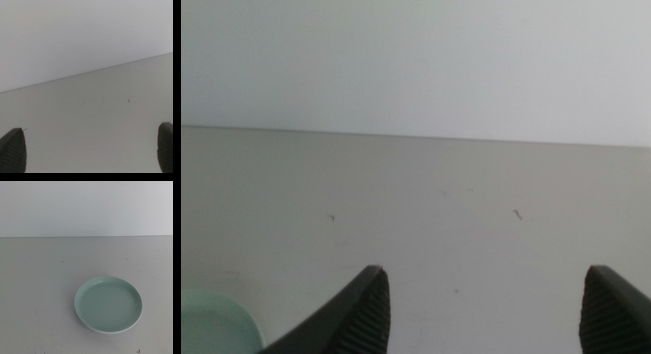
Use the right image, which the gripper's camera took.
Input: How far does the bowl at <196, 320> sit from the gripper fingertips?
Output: My estimate: 41.8 cm.
